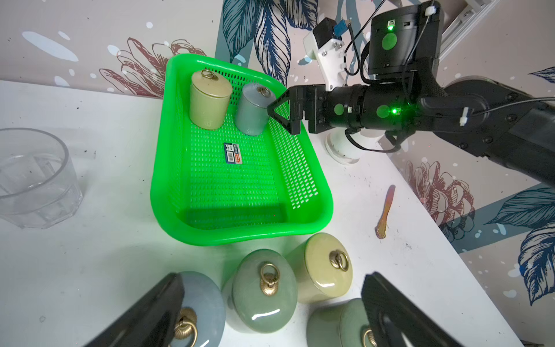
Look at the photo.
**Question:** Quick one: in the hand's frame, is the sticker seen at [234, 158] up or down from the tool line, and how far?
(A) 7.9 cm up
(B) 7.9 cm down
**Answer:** B

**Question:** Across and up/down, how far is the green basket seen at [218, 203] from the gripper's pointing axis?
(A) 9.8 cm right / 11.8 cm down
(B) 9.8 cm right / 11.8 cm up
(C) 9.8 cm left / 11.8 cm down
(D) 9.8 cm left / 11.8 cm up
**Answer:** C

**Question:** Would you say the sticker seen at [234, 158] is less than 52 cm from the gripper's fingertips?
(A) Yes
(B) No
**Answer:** A

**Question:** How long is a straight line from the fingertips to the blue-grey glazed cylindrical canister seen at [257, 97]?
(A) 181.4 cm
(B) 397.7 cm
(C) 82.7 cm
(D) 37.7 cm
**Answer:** D

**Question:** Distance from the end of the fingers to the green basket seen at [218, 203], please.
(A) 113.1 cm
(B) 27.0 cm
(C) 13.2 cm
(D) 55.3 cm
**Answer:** B

